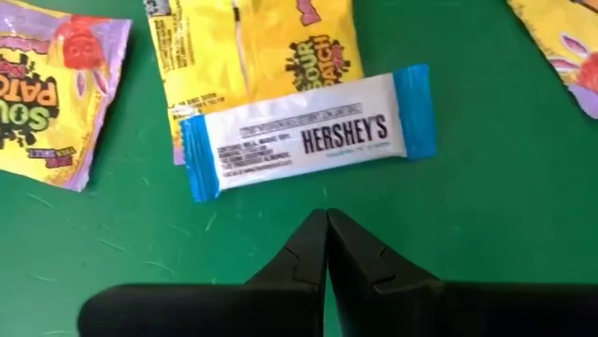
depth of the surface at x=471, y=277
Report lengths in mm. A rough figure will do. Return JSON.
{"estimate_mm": 109}
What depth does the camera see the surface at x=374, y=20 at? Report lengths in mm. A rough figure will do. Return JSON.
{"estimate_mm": 124}
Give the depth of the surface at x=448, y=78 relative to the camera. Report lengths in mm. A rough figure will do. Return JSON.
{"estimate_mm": 117}
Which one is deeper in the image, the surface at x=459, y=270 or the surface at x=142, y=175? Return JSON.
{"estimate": "surface at x=142, y=175"}
